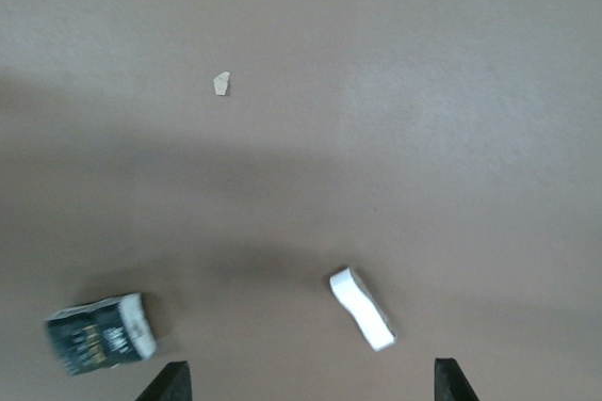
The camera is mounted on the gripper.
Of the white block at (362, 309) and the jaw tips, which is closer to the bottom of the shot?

The jaw tips are closer to the bottom edge than the white block at (362, 309).

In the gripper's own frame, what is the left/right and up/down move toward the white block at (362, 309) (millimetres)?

The sideways and vertical offset from the gripper's axis to the white block at (362, 309) is 30 mm to the right and 33 mm down.

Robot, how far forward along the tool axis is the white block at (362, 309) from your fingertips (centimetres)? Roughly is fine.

Approximately 16 cm.

